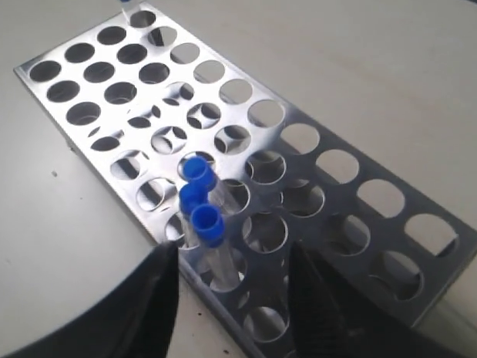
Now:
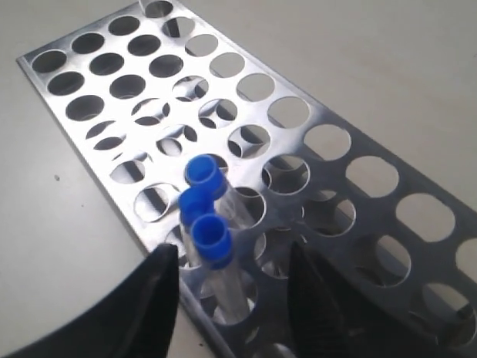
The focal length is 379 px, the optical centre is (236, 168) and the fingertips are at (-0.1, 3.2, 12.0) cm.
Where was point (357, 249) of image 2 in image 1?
[328, 227]
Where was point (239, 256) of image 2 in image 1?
[229, 236]
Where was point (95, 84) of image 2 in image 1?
[91, 91]
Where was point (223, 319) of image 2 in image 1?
[219, 289]
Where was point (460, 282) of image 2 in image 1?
[409, 249]
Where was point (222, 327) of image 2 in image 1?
[219, 294]
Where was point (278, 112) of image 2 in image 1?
[255, 109]
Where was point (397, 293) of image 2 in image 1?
[359, 260]
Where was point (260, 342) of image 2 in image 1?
[251, 305]
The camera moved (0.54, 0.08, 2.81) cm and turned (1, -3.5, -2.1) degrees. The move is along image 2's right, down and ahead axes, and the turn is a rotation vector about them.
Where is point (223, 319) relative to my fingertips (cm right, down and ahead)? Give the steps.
Match in image 1: (219, 289)
Lens distortion: small
With the camera's turn undone = (219, 289) rotated by (-1, 3.5, 2.1) degrees = (238, 296)
Shift in y = 296 - 319 = -23 px
Pixels from centre = 296 - 168 = 128 px
Depth = (focal length · move down - pixels from centre · move ahead) / shift = (379 · 0.08 - 128 · 2.81) / (-23) = (30.32 - 359.68) / (-23) = -329.36 / (-23) = 14.3 cm
Right of the camera = (x - centre x) · depth / focal length = (223 - 236) · 14.3 / 379 = -0.5 cm
Down from the camera = (y - centre y) · depth / focal length = (319 - 168) · 14.3 / 379 = 5.7 cm
From the fingertips = (right, down, depth) - fingertips = (-0.5, 5.7, 14.3) - (-0.1, 3.2, 12.0) = (-0.4, 2.5, 2.3) cm
Between the fingers? no
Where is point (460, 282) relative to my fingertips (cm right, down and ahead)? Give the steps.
Match in image 1: (409, 249)
Lens distortion: small
With the camera's turn undone = (409, 249) rotated by (-1, 3.5, 2.1) degrees = (435, 265)
Shift in x = 435 - 460 = -25 px
Pixels from centre = 435 - 236 = 199 px
Depth = (focal length · move right - pixels from centre · move ahead) / shift = (379 · 0.54 - 199 · 2.81) / (-25) = (204.66 - 559.19) / (-25) = -354.53 / (-25) = 14.2 cm
Right of the camera = (x - centre x) · depth / focal length = (460 - 236) · 14.2 / 379 = 8.4 cm
Down from the camera = (y - centre y) · depth / focal length = (282 - 168) · 14.2 / 379 = 4.3 cm
From the fingertips = (right, down, depth) - fingertips = (8.4, 4.3, 14.2) - (-0.1, 3.2, 12.0) = (8.5, 1.1, 2.2) cm
Between the fingers? no
